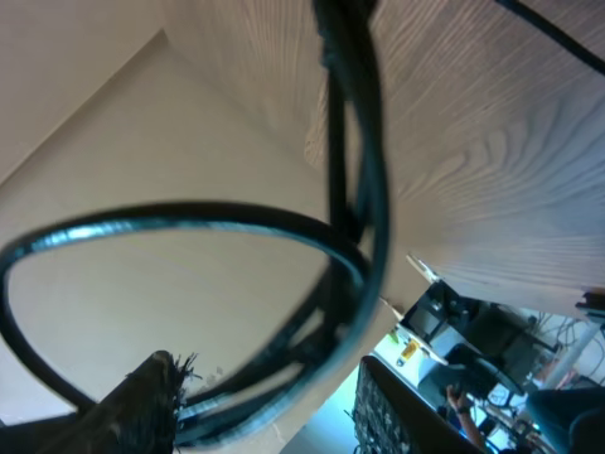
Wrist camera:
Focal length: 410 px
Q: Please identify which of the spot at column 140, row 82 and the spot at column 584, row 358 is nearest the camera.
A: The spot at column 140, row 82.
Q: ok so the spot at column 301, row 52 and the spot at column 294, row 252, which one is further away from the camera in this shot
A: The spot at column 294, row 252.
Q: What depth does the camera see the spot at column 381, row 317 at? Round it.
A: 34 inches.
Q: depth from camera for the spot at column 192, row 100
Round it.
A: 35 inches.
Q: What is the depth value of the spot at column 164, row 169? Round it.
A: 34 inches.
